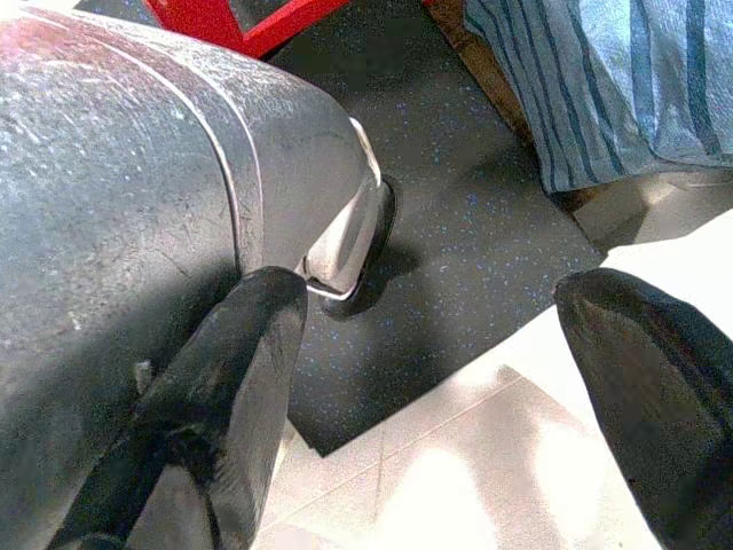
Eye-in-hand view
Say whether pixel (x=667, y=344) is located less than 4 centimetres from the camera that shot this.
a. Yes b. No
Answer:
b. No
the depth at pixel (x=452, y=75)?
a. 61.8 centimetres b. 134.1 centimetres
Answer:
a. 61.8 centimetres
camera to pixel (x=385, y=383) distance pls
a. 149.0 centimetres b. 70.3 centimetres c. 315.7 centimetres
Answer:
b. 70.3 centimetres
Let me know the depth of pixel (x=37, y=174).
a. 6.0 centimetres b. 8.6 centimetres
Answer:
a. 6.0 centimetres
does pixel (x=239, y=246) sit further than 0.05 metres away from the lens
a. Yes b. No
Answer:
a. Yes
